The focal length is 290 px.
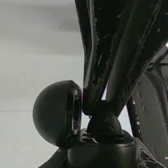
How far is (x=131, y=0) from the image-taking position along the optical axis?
0.094m

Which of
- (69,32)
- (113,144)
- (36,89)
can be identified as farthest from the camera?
(69,32)

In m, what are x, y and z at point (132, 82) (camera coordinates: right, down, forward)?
(0.020, 0.000, 0.116)

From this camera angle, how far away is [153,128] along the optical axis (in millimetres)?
395

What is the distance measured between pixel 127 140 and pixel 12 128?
274 mm

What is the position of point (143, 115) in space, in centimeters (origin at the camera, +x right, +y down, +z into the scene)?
(8.6, 4.5, 40.3)

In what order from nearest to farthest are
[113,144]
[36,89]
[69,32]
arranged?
[113,144] < [36,89] < [69,32]

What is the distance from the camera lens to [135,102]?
411 millimetres

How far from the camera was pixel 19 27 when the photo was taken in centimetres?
43.9

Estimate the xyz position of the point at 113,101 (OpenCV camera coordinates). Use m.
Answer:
(0.013, 0.007, 0.123)

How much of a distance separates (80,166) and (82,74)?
0.330m

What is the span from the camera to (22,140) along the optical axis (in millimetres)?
349

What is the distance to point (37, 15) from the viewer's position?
46.0 centimetres

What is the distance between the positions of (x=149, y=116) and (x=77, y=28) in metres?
0.179

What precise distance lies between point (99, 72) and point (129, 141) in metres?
0.030

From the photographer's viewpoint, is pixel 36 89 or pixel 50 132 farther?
pixel 36 89

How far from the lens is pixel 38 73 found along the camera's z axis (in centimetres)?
40.4

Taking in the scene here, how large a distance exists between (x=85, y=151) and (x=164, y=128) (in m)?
0.330

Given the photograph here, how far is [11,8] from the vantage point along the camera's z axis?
1.493 ft

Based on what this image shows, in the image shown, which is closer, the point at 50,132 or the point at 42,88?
the point at 50,132

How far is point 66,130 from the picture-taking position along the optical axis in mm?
98

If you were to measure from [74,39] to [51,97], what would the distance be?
35.6 centimetres

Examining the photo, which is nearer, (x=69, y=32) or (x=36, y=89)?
(x=36, y=89)
